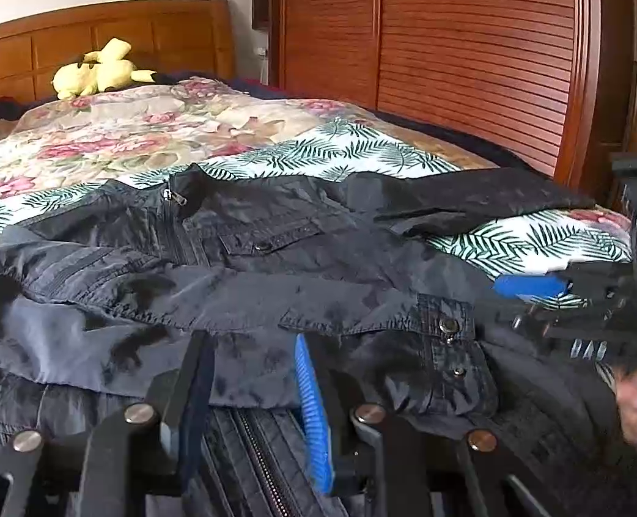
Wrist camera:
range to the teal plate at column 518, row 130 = no teal plate in this image
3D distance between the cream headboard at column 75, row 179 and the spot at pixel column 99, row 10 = not in the image
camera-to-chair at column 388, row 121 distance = not visible
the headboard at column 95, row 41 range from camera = 133 cm
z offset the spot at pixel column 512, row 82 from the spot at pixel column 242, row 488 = 57 cm
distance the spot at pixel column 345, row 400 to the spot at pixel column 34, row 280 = 34 cm
